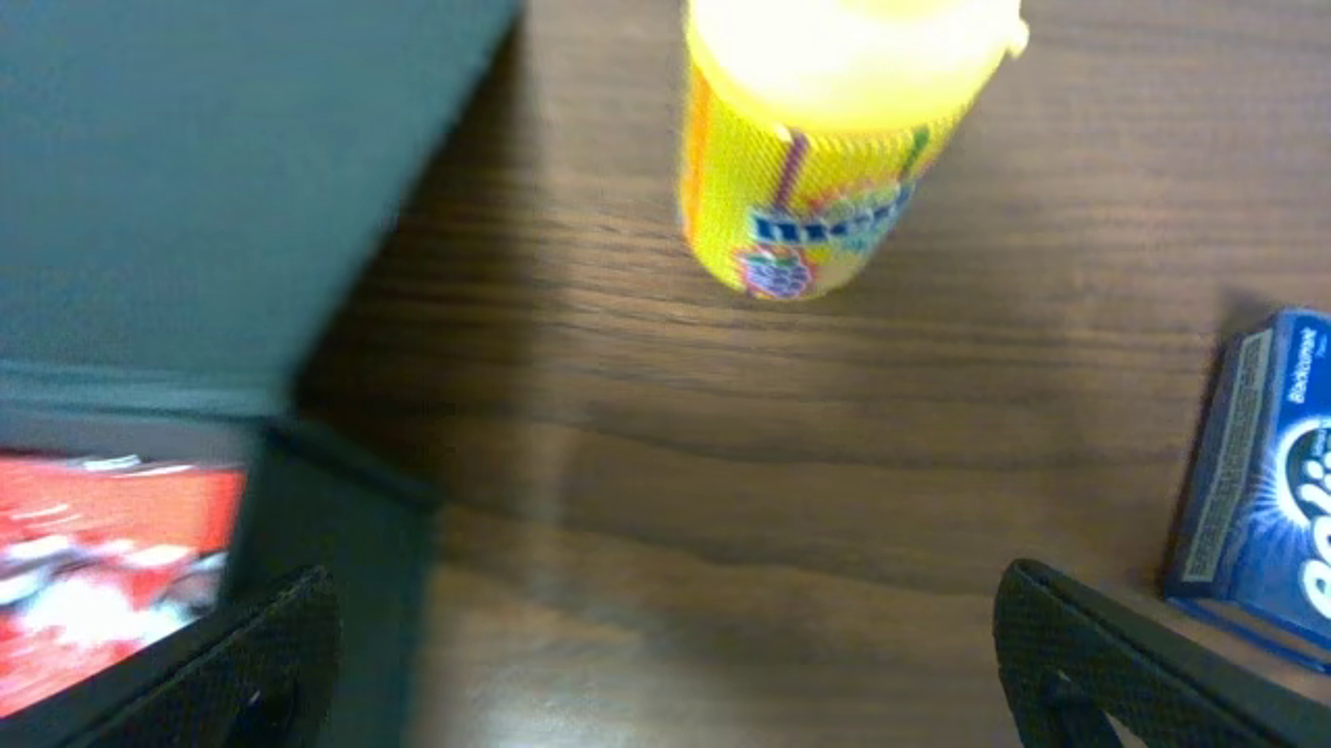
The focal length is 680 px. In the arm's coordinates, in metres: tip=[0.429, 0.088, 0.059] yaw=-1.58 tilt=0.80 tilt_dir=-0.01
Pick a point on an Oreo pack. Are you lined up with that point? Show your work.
Oreo pack: pixel (1250, 562)
Spot straight below the gripper: (658, 625)
Gap right in the picture ≈ 0.130 m
Gap up in the picture ≈ 0.013 m
Picture right, in the arm's axes = (cos(yaw), sin(yaw)) = (cos(-1.58), sin(-1.58)) = (-0.009, -1.000)
Picture up, in the arm's axes = (-sin(yaw), cos(yaw)) = (1.000, -0.009)
Move = gap right · picture right + gap up · picture up = 0.130 · (-0.009, -1.000) + 0.013 · (1.000, -0.009) = (0.012, -0.130) m
New position = tip + move = (0.429, 0.088) + (0.012, -0.130) = (0.441, -0.042) m
Length of the move = √(0.012² + (-0.130)²) = 0.131 m
Lined up (within 0.02 m)? 0.131 ≥ 0.02, so no
